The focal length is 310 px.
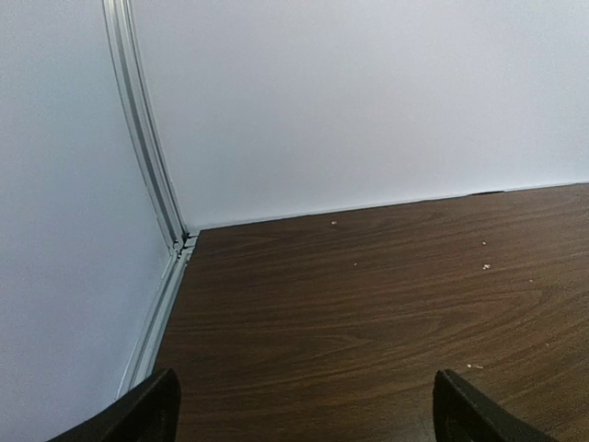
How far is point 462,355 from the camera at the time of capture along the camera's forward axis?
0.222 metres

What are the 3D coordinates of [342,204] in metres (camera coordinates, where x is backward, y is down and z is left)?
(-0.484, -0.040, -0.064)

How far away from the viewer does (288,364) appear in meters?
0.243

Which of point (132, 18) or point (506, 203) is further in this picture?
point (506, 203)

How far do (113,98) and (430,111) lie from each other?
44.9cm

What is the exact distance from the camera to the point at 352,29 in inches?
14.12

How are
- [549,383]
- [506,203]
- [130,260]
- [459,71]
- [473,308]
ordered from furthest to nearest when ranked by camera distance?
[506,203]
[459,71]
[130,260]
[473,308]
[549,383]

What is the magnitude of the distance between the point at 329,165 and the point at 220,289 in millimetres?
240

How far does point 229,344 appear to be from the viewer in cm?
26.8

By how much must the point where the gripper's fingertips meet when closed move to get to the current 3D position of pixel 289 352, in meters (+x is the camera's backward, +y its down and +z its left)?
(-0.161, 0.053, 0.012)

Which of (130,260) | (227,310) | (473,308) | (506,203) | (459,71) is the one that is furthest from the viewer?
(506,203)

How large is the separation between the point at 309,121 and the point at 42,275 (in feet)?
1.218

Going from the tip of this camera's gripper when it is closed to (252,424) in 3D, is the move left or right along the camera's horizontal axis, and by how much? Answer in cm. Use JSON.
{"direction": "left", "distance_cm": 3.8}

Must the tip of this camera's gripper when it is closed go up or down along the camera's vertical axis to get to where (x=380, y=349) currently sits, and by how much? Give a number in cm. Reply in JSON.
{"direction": "down", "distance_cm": 4.8}

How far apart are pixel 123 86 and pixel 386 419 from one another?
47.7cm

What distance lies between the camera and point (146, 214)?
1.334ft

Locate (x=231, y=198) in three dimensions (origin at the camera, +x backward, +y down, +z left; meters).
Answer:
(-0.468, -0.049, 0.110)

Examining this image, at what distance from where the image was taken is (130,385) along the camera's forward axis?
23.9 centimetres

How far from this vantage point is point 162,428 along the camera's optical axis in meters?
0.079

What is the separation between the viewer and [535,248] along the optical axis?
1.057ft

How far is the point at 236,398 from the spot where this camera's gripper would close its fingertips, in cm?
15.8

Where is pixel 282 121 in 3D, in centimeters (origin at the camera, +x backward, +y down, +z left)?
(-41.6, -15.3, 2.7)

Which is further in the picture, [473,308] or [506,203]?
[506,203]

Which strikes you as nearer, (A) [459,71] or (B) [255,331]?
(B) [255,331]

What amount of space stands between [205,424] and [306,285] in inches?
6.94

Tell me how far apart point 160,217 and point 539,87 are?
2.234 feet

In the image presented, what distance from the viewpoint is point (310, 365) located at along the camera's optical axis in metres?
0.240
